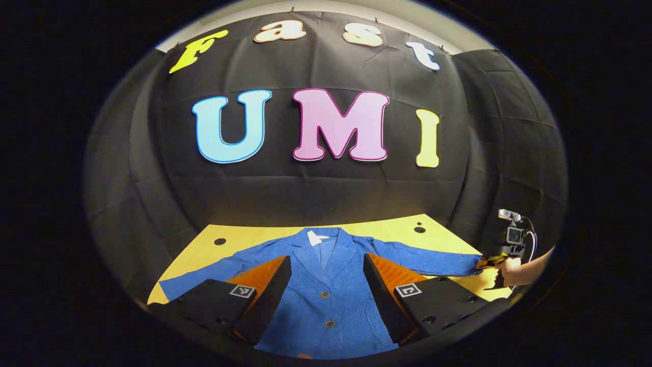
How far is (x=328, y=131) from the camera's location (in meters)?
0.593

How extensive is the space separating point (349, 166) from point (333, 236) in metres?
0.326

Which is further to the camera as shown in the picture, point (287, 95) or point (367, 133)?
point (367, 133)

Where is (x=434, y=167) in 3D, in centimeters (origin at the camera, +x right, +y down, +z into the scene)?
(57.3, -11.5, 71.6)

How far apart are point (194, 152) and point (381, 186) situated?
2.788ft

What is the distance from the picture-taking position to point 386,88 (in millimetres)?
566

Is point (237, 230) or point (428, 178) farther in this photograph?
point (428, 178)

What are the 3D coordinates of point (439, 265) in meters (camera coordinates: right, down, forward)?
(0.365, 0.285, 0.368)

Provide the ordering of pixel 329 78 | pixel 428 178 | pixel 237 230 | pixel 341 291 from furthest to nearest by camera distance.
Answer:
pixel 428 178 → pixel 237 230 → pixel 329 78 → pixel 341 291

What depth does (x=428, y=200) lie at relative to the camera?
2.566ft

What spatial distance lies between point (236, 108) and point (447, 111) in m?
1.047

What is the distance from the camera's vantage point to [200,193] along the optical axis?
1.912ft

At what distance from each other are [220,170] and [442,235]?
1006 mm

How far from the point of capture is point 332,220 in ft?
2.445

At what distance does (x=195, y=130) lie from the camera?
471mm

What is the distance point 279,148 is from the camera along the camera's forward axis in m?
0.591

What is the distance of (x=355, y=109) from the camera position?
572 mm

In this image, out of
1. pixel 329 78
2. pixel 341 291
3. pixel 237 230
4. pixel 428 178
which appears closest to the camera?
pixel 341 291

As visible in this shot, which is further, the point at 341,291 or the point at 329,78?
the point at 329,78

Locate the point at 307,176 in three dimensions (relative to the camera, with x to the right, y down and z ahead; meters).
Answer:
(-0.071, -0.046, 0.652)

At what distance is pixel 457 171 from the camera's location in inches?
29.28

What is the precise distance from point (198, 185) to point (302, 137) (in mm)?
521

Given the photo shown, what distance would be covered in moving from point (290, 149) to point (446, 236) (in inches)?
31.32
